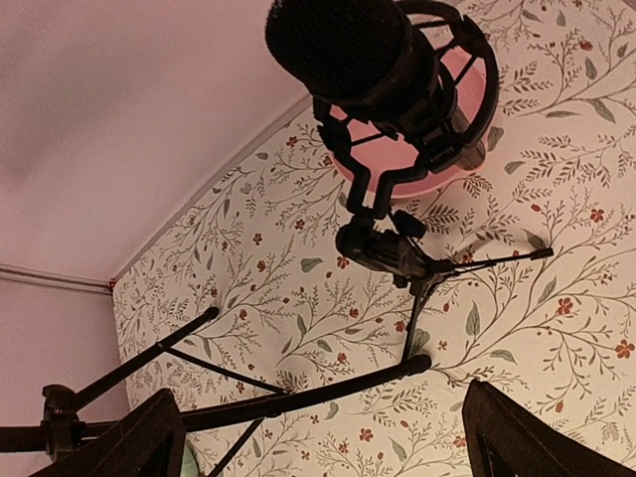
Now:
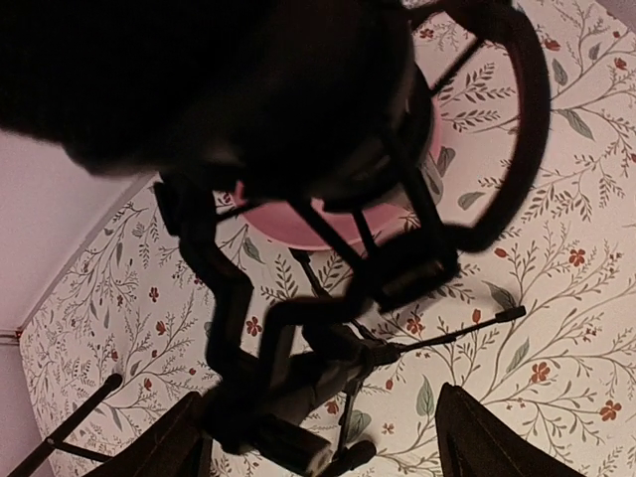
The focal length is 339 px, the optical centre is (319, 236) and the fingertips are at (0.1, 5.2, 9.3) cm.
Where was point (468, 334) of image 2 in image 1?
[508, 267]
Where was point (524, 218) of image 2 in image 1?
[555, 182]
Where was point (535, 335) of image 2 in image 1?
[561, 274]
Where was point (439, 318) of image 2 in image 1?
[487, 255]
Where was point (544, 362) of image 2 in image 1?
[568, 297]
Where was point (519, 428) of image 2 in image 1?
[546, 353]
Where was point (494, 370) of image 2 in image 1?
[528, 300]
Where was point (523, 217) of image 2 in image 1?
[554, 181]
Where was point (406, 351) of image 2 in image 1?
[460, 277]
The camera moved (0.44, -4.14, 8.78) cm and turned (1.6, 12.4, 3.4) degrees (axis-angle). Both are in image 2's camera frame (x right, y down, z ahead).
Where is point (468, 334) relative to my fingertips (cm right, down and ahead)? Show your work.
In image 1: (508, 267)
Lens distortion: too large to triangulate
Depth by eye ≈ 22.7 cm
Right of the camera ≈ 11.0 cm
Down from the camera ≈ 7.2 cm
Offset = (right, down, depth) - fingertips = (11.0, 7.2, 22.7) - (0.1, 5.2, 9.3) = (10.9, 2.0, 13.4) cm
Would the fingertips close on that exact spot? no
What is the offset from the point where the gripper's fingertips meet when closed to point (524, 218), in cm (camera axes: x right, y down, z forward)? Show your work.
In image 1: (555, 182)
Lens distortion: too large to triangulate
Depth by eye ≈ 22.6 cm
Right of the camera ≈ 15.6 cm
Down from the camera ≈ -1.4 cm
Offset = (right, down, depth) - fingertips = (15.6, -1.4, 22.6) - (0.1, 5.2, 9.3) = (15.5, -6.6, 13.3) cm
Would the fingertips close on that exact spot? no
